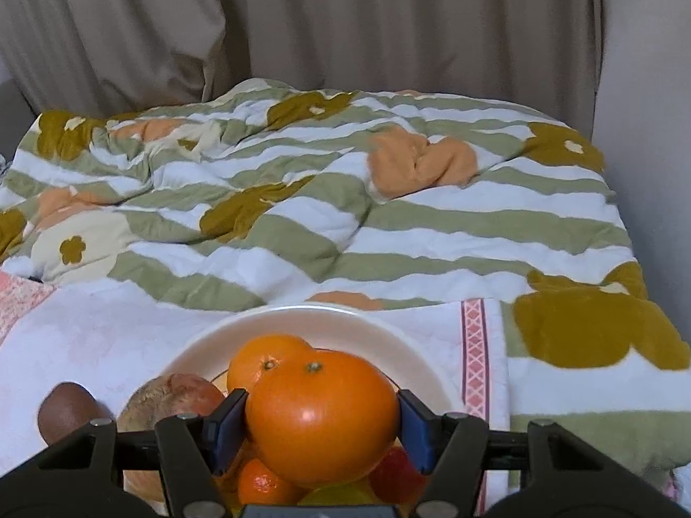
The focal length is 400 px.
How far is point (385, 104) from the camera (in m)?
0.956
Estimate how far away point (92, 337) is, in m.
0.322
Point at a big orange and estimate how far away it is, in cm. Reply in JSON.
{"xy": [324, 413], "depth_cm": 11.2}
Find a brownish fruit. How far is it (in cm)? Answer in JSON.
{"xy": [70, 407], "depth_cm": 23.0}
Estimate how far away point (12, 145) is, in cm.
119.6
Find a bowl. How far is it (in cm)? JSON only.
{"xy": [333, 327], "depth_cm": 25.9}
